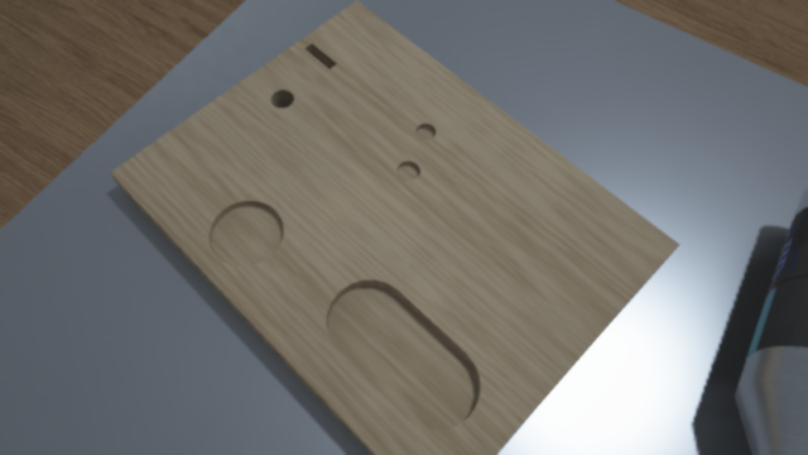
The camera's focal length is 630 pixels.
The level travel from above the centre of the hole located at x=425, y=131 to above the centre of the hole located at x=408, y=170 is 0.024 m.
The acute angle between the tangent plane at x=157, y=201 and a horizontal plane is 0 deg.
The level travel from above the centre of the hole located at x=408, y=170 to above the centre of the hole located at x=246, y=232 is 0.079 m.
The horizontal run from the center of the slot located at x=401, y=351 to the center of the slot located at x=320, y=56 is 0.161 m.
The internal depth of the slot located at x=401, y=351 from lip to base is 0.007 m.
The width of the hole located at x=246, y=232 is 0.033 m.
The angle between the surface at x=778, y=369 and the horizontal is 61 deg.
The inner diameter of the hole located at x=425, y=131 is 0.010 m.
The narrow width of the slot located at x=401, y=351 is 0.036 m.
